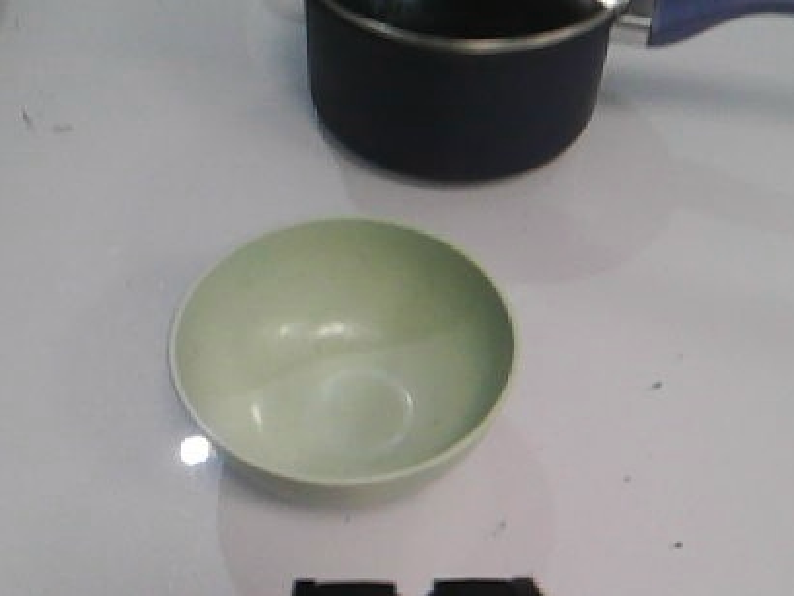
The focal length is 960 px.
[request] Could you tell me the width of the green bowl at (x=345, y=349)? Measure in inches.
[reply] It measures about 5.3 inches.
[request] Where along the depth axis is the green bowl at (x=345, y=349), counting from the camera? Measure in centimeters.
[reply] 44.6 centimeters or so.
